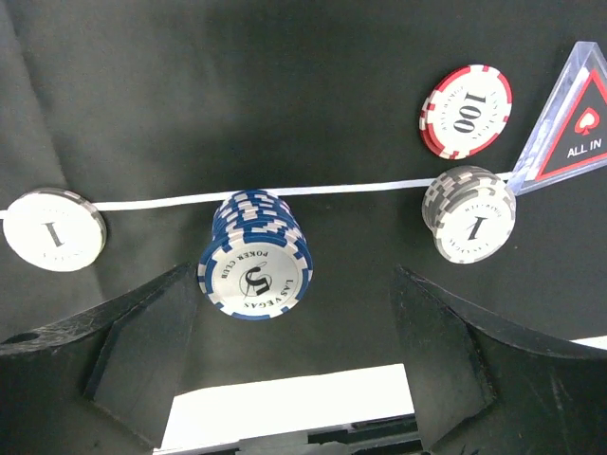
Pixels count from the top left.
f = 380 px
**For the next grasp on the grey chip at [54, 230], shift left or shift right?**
left

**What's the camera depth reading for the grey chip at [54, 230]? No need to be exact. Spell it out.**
sixteen centimetres

